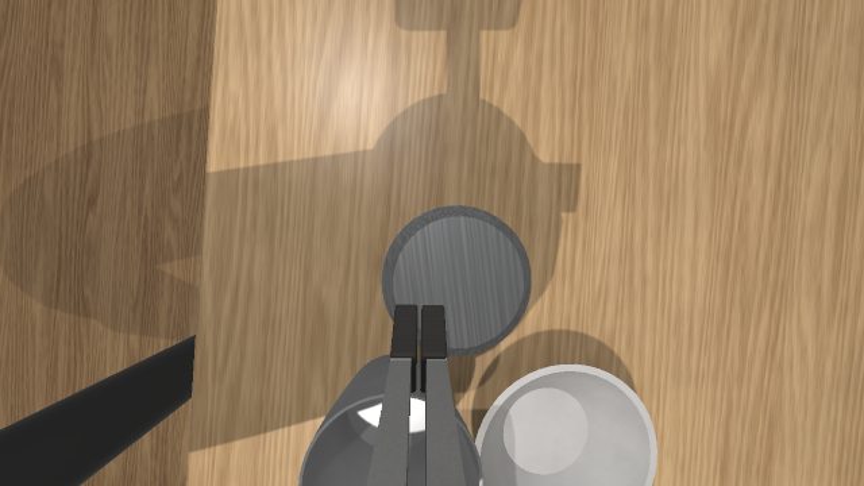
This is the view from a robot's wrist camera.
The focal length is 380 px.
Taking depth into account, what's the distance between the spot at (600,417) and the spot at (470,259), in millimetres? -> 204 mm.
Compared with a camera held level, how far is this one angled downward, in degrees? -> 85°.
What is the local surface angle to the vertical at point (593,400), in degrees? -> 38°.
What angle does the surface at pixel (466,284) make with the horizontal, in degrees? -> 0°.
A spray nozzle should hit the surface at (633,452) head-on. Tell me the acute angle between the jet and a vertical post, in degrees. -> 57°.
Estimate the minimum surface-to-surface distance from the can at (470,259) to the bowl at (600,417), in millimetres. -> 62 mm.
